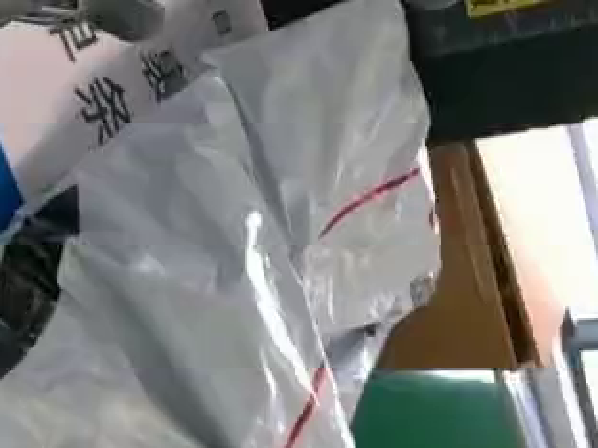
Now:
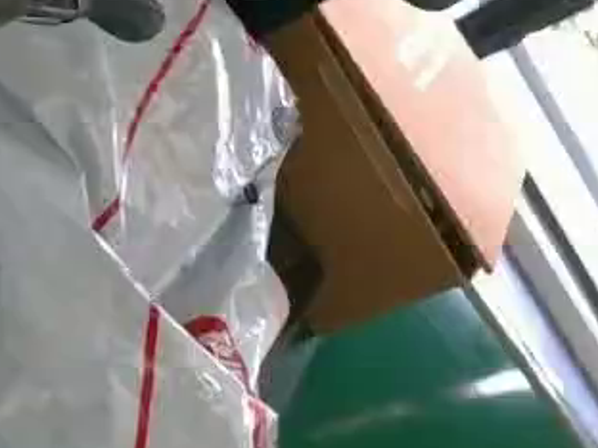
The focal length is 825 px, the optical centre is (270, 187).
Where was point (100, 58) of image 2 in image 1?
[329, 190]
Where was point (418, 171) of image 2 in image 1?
[505, 269]
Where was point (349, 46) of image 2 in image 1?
[481, 153]
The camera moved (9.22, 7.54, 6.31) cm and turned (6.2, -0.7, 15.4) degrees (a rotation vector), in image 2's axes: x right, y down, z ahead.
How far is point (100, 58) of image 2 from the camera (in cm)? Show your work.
Same point in image 1: (329, 190)
Lens distortion: small
With the camera's turn undone = (329, 190) rotated by (-6.2, 0.7, -15.4) degrees = (350, 261)
Shift in x = 350 − 100 = 250 px
Pixels from centre = 350 − 270 = 80 px
Depth = (focal length × move right − pixels from centre × move ahead) / shift = (825 × 9.22 − 80 × 6.31) / 250 = (7606.5 − 504.8) / 250 = 7101.7 / 250 = 28.4 cm
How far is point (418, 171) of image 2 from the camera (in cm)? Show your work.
Same point in image 1: (505, 269)
Lens distortion: small
With the camera's turn undone = (505, 269) rotated by (-6.2, 0.7, -15.4) degrees = (544, 291)
Shift in x = 544 − 418 = 126 px
Pixels from centre = 544 − 270 = 274 px
Depth = (focal length × move right − pixels from centre × move ahead) / shift = (825 × 9.22 − 274 × 6.31) / 126 = (7606.5 − 1728.94) / 126 = 5877.56 / 126 = 46.6 cm
